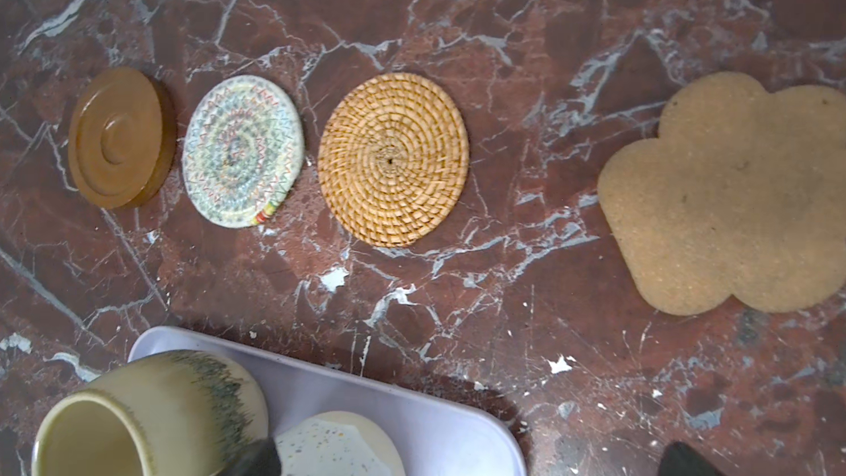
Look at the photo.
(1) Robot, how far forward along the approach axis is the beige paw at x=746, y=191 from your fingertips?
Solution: In the pointing direction, the distance still to close between the jaws and the beige paw at x=746, y=191 is 12.1 cm.
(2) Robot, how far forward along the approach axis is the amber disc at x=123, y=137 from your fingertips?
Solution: In the pointing direction, the distance still to close between the jaws and the amber disc at x=123, y=137 is 26.1 cm.
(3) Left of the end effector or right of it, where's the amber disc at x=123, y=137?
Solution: In this image, the amber disc at x=123, y=137 sits on the gripper's left.
